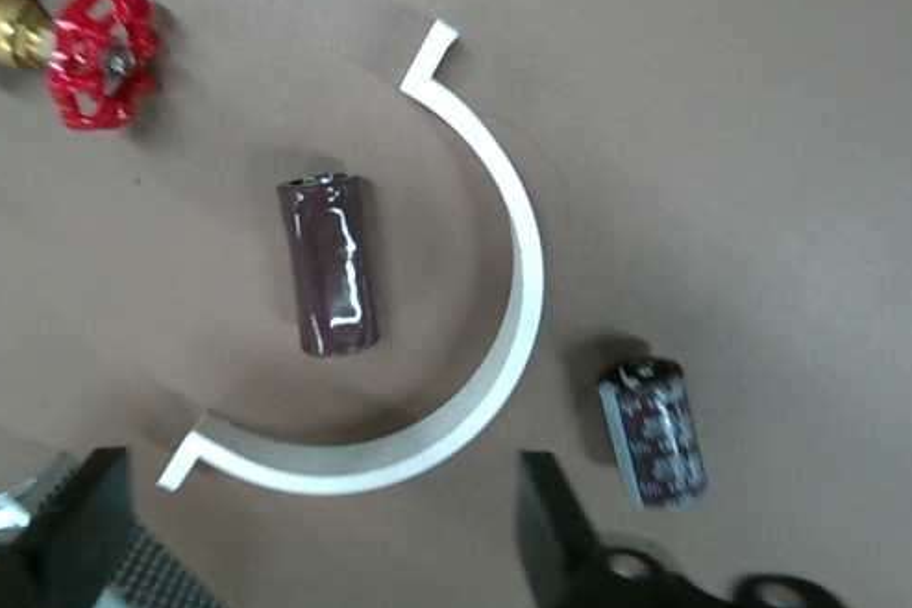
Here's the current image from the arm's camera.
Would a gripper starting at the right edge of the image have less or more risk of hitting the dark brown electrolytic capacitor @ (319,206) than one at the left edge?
less
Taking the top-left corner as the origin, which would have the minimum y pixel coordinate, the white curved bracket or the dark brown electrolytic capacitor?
the dark brown electrolytic capacitor
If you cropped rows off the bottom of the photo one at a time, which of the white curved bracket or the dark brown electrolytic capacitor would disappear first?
the white curved bracket
